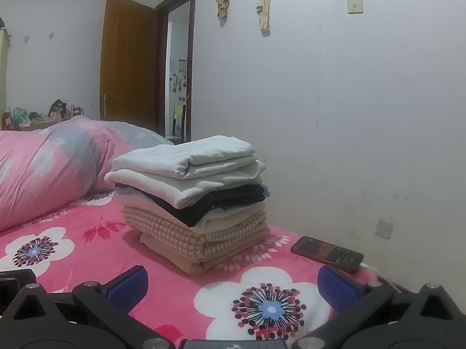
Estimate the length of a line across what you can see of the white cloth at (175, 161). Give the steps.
Real size ≈ 25.1 cm
Opposite edges: (129, 169), (253, 149)
Apparent size = √((253 - 129)² + (169 - 149)²) = 126 px
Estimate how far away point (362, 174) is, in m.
1.088
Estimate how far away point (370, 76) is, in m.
0.949
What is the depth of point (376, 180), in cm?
104.1
